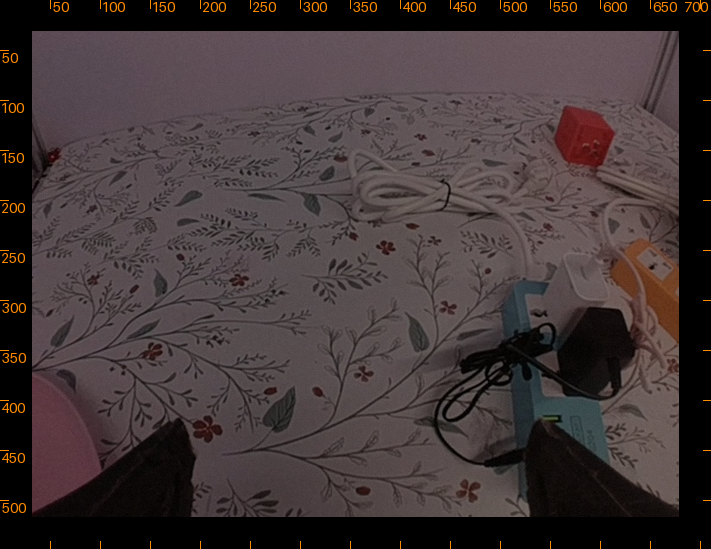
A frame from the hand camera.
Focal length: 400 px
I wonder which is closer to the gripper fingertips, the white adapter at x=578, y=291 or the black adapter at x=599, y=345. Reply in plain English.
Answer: Measured against the white adapter at x=578, y=291 and the black adapter at x=599, y=345, the gripper tips sit closer to the black adapter.
